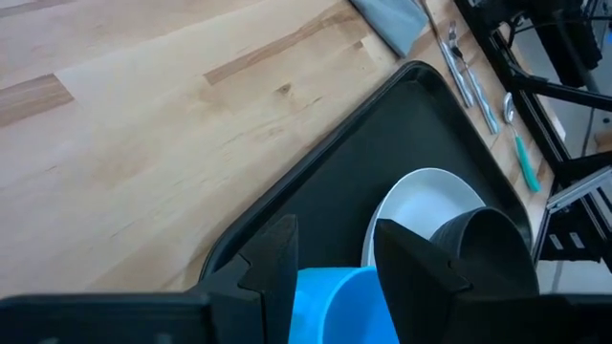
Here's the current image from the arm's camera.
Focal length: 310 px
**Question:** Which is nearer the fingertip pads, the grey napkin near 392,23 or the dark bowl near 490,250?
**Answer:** The dark bowl is the nearer one.

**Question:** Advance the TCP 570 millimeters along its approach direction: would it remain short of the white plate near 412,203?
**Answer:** no

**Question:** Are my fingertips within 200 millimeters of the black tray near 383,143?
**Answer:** no

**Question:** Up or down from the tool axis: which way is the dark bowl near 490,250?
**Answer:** For pointing at the dark bowl near 490,250, the required vertical shift in the gripper frame is down.

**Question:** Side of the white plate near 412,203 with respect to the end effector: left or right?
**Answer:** Right, as far as I can tell.

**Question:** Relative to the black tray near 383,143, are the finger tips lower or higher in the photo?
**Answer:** In the photo, the finger tips appear lower than the black tray near 383,143.

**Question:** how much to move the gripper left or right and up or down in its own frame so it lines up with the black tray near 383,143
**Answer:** The alignment correction needed for the black tray near 383,143 in gripper coordinates is 82 millimeters to the right and 39 millimeters down.

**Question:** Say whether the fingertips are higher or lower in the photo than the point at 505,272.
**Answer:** In the photo, the fingertips appear higher than the point at 505,272.

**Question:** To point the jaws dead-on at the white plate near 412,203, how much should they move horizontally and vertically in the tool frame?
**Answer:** The gripper should go 115 millimeters to the right and 104 millimeters down.

